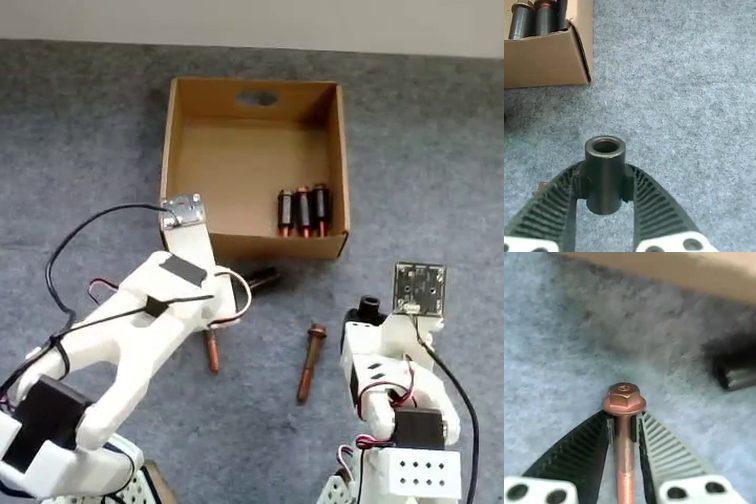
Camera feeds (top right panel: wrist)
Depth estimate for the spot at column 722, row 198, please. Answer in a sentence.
The spot at column 722, row 198 appears at a camera distance of 6.4 inches.
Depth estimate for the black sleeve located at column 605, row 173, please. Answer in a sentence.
The black sleeve located at column 605, row 173 appears at a camera distance of 4.1 inches.
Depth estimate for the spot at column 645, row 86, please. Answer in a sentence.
The spot at column 645, row 86 appears at a camera distance of 7.7 inches.
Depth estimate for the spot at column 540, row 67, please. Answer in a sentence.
The spot at column 540, row 67 appears at a camera distance of 6.3 inches.
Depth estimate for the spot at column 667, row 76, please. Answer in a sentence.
The spot at column 667, row 76 appears at a camera distance of 7.8 inches.
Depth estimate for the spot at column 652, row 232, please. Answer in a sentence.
The spot at column 652, row 232 appears at a camera distance of 3.2 inches.
